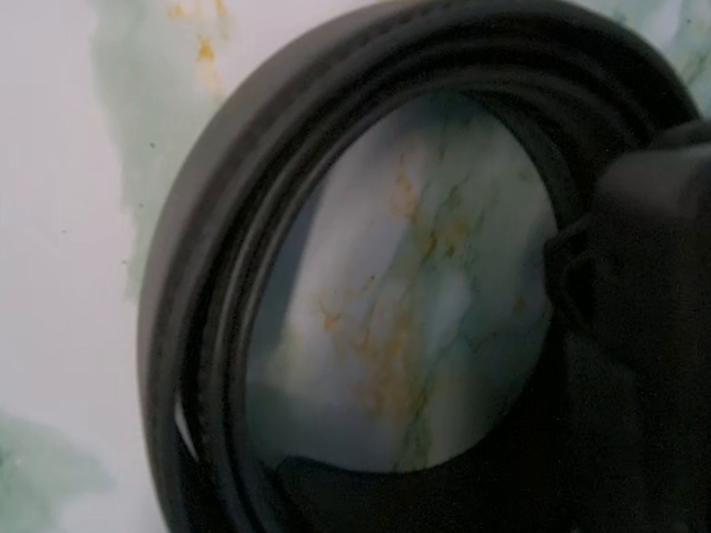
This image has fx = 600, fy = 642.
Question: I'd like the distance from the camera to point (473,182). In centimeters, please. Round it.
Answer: It's 15cm away.

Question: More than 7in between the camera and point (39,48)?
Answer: No

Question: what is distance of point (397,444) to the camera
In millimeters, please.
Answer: Somewhere near 163mm.

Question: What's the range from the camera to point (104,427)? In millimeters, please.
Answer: 127mm, roughly.

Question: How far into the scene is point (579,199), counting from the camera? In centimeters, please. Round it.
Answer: 15cm from the camera.

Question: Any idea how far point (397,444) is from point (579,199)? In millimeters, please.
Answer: They're about 74mm apart.

